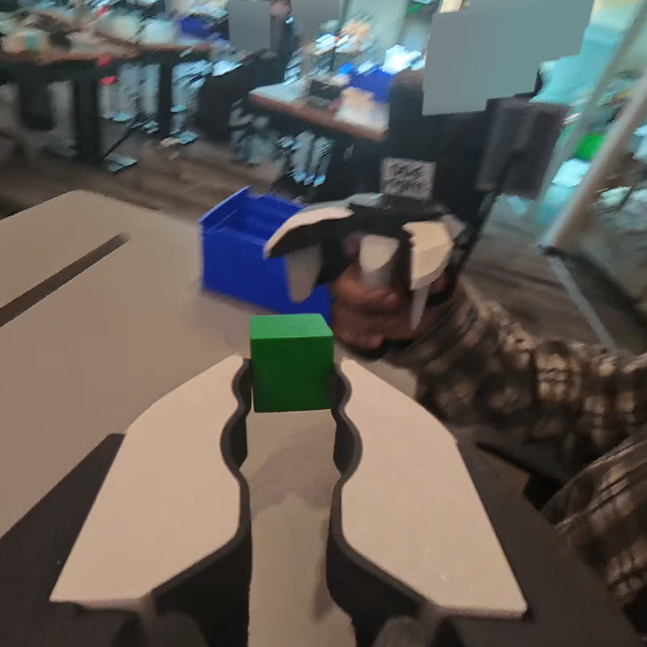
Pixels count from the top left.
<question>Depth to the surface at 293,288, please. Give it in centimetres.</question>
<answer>Approximately 32 centimetres.</answer>
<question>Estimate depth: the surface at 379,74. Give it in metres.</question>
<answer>I'd estimate 2.54 metres.</answer>
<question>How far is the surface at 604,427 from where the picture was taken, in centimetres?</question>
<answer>Approximately 44 centimetres.</answer>
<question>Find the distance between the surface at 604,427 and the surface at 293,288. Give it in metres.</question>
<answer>~0.34 metres</answer>
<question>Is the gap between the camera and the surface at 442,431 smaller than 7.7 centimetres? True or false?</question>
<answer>false</answer>
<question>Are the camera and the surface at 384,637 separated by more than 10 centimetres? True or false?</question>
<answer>false</answer>
